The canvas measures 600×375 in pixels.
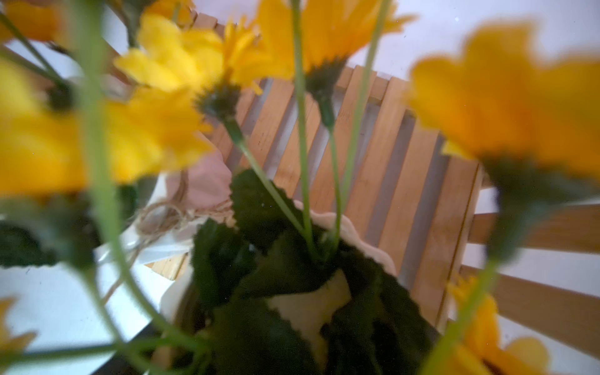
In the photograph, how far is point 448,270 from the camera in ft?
0.504

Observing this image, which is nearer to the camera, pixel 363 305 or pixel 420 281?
pixel 363 305

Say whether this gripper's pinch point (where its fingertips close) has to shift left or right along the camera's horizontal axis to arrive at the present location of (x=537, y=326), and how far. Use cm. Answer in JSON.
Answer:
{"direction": "right", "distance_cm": 11.7}

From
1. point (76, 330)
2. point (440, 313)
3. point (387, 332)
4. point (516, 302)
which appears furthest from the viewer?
point (76, 330)

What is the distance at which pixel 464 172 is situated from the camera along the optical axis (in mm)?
166

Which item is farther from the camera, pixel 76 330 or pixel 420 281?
pixel 76 330

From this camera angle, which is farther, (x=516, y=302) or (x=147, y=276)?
(x=147, y=276)

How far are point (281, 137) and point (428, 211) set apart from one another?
0.437 feet

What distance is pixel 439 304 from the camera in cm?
15.0

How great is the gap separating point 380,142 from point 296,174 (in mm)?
75

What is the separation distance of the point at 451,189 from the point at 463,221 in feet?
0.078

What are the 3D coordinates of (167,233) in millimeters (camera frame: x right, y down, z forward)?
(-58, 20, 100)

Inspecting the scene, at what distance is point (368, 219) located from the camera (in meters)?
0.163

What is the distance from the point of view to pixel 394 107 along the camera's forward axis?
18.0cm

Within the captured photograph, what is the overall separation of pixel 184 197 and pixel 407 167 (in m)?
0.163

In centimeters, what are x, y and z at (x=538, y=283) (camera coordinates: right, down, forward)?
(12.4, 4.5, 10.5)

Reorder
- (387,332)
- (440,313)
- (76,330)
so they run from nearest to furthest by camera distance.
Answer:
(387,332)
(440,313)
(76,330)

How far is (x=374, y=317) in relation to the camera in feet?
0.210

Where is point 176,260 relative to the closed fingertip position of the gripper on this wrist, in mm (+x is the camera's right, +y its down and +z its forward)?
(-88, 2, 67)

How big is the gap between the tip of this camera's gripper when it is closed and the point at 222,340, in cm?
4.3

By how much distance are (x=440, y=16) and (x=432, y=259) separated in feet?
0.725

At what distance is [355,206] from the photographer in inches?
6.55

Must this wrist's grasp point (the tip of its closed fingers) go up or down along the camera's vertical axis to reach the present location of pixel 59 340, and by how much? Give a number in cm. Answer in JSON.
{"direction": "down", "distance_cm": 7.0}

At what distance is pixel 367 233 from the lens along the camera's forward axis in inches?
6.34

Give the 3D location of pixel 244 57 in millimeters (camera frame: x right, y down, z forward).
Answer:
(-14, -38, 66)

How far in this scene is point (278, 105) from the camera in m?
0.183
